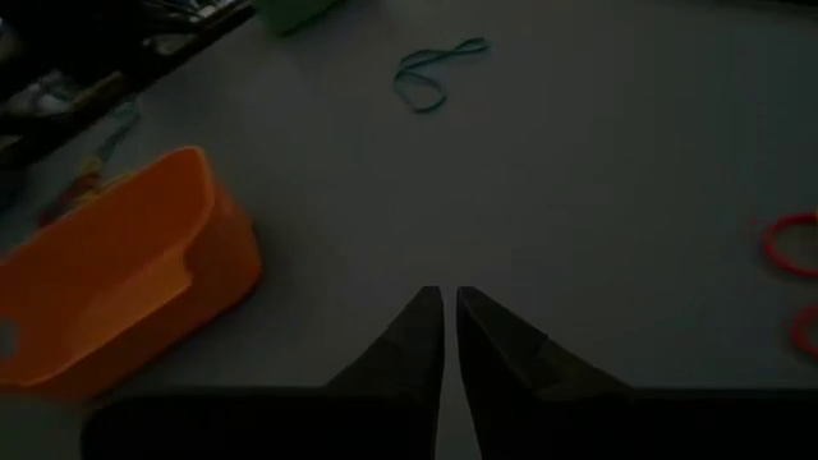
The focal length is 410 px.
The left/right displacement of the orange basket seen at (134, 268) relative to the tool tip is 209 mm to the left.
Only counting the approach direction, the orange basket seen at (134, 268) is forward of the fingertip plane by 167 mm.
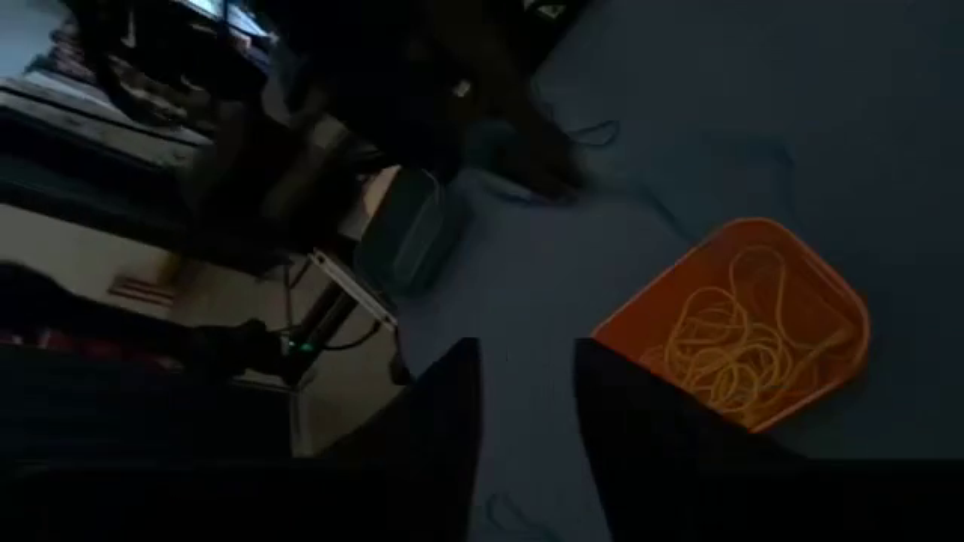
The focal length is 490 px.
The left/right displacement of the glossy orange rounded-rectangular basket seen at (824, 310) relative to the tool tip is 189 mm to the right.
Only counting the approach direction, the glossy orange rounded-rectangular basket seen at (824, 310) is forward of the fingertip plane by 165 mm.
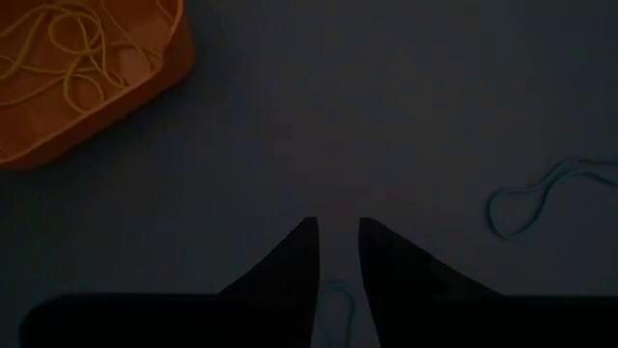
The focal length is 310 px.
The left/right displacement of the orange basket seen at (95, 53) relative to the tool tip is 150 mm to the left.
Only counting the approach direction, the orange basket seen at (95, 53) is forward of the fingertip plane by 117 mm.
